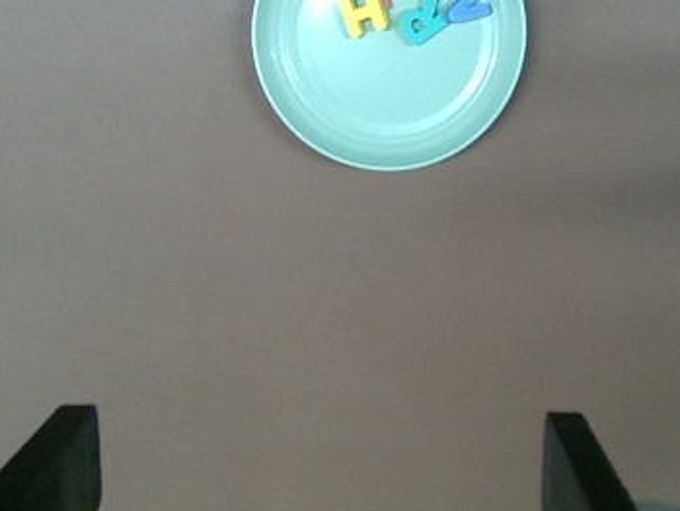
**Question:** How far should I advance the hand so its fingertips are level with the plate at (396,96)?
**Answer:** about 421 millimetres

**Question:** gripper axis vs the plate at (396,96): inside 50 millimetres? Write 1 for yes and 0 for no.
**Answer:** 0

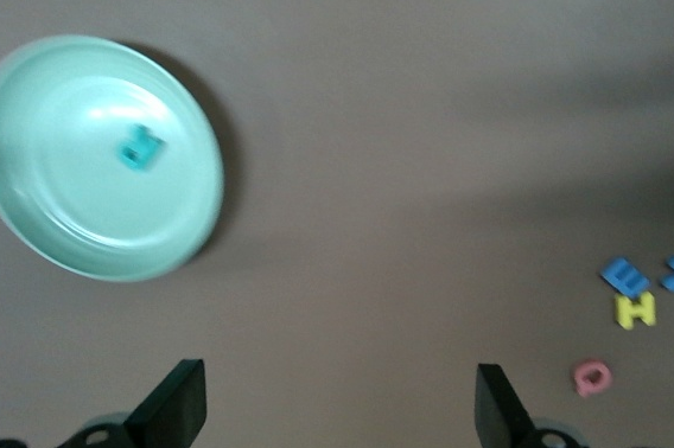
**Question:** How far should I advance the hand so its fingertips are level with the green plate at (103,160)?
**Answer:** about 233 millimetres

